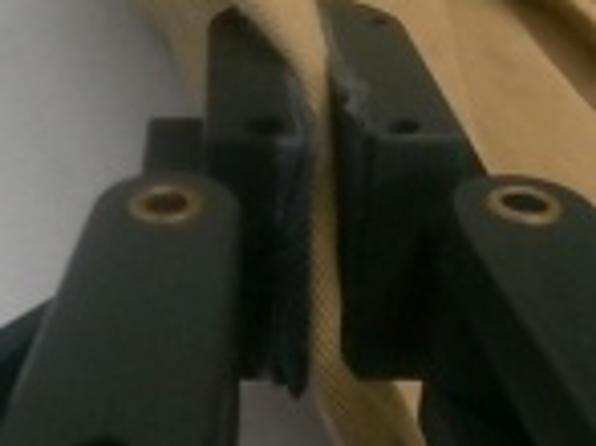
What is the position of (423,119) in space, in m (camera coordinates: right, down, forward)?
(0.013, -0.011, 0.089)

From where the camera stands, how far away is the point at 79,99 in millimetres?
153

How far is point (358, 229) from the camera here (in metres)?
0.090

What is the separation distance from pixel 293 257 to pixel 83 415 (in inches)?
1.53

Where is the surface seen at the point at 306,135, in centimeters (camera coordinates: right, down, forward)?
(0.1, -0.9, 9.1)

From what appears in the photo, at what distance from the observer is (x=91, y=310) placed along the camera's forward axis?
66mm

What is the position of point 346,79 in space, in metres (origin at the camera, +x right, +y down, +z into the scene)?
(0.005, -0.016, 0.097)

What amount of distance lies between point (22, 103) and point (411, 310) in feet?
0.285

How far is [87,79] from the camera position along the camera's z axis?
15.4cm

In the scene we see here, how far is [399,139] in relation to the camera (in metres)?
0.086

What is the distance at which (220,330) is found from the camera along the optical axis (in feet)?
0.215

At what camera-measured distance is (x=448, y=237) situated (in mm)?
81

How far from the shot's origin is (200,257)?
73 millimetres

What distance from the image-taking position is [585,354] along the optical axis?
0.064m
